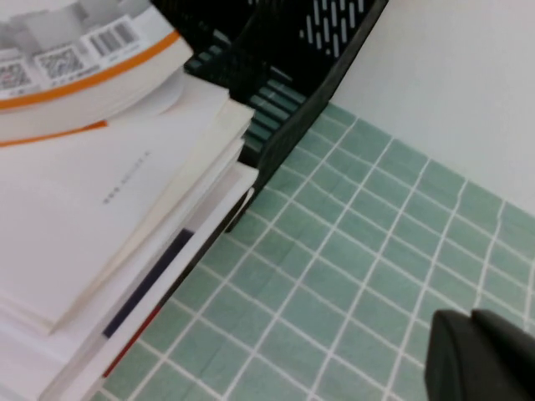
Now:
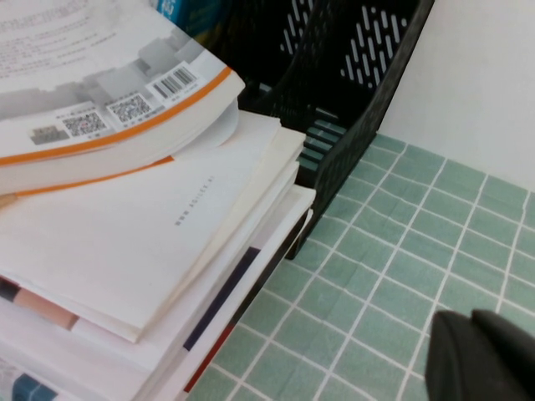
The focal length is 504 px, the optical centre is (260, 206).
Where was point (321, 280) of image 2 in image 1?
[255, 256]
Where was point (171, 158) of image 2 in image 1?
[105, 123]
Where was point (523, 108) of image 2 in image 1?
[473, 96]
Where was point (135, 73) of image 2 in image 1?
[70, 20]
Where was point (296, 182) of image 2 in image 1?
[239, 160]
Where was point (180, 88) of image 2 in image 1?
[119, 46]
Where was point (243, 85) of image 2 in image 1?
[191, 53]
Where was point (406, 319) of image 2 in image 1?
[334, 301]
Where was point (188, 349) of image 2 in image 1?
[108, 336]
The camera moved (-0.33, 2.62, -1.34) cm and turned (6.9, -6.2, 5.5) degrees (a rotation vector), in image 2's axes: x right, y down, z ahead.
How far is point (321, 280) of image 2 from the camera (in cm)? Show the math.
In image 1: (255, 256)
Lens distortion: small
Corrected for the turn = (255, 256) rotated by (-6.9, 6.2, -5.5) degrees = (318, 316)
Disparity in y = 316 - 280 = 36 px
Pixels from centre = 316 - 206 = 110 px
Depth = (focal length * move down - pixels from centre * move ahead) / disparity = (504 * 2.62 - 110 * (-1.34)) / 36 = (1320.48 - (-147.4)) / 36 = 1467.88 / 36 = 40.8 cm
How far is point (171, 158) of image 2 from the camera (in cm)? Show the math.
In image 1: (105, 123)
Lens distortion: small
Corrected for the turn = (105, 123) rotated by (-6.9, 6.2, -5.5) degrees = (160, 198)
Disparity in y = 198 - 158 = 40 px
Pixels from centre = 198 - 206 = -8 px
Depth = (focal length * move down - pixels from centre * move ahead) / disparity = (504 * 2.62 - (-8) * (-1.34)) / 40 = (1320.48 - 10.72) / 40 = 1309.76 / 40 = 32.7 cm
